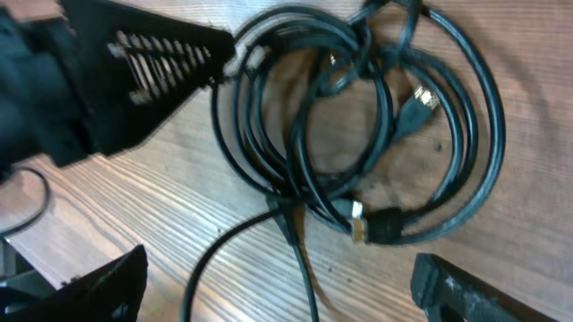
Prompt: Quick sanity check: pixel <295, 298> more than 5 in out from the camera?
[A] No
[B] Yes
Response: B

Prompt: How far does the camera sit from pixel <41, 159>?
[A] 18.5 in
[B] 28.2 in
Response: A

Prompt: Please verify whether the lens is less than 10 in from pixel <295, 42>.
[A] Yes
[B] No
Response: A

Prompt: Depth estimate for pixel <266, 186>, please.
[A] 9.4 in
[B] 4.4 in
Response: A

